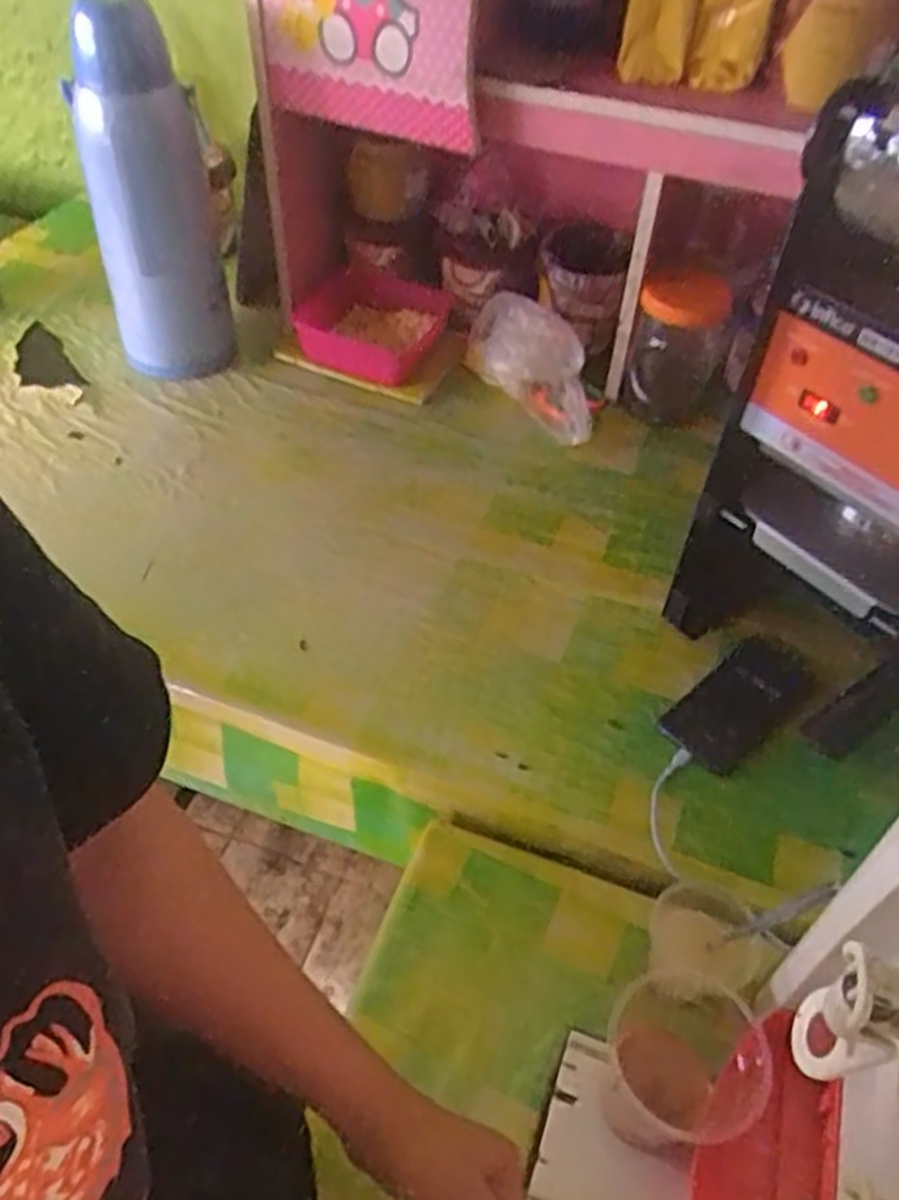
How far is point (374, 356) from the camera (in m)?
1.095
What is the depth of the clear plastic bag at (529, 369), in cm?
104.5
